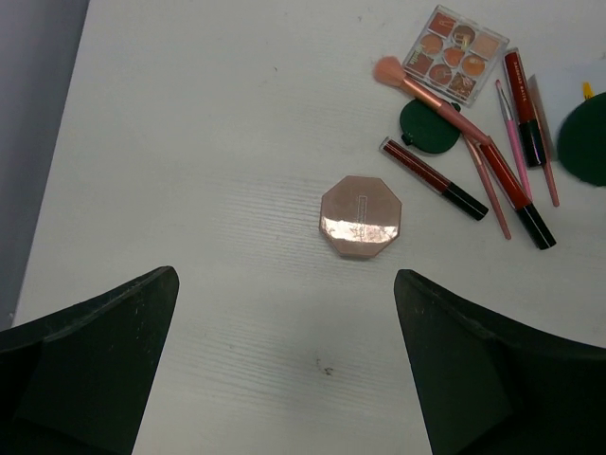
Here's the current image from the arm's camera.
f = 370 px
Judged from the camera's view, is the sentence 'the dark red gloss tube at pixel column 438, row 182 is not on the gripper's left' true or false?
True
Suppose a camera move to centre the dark red gloss tube is too large. Which side of centre will the dark red gloss tube end up on, left or right?
Left
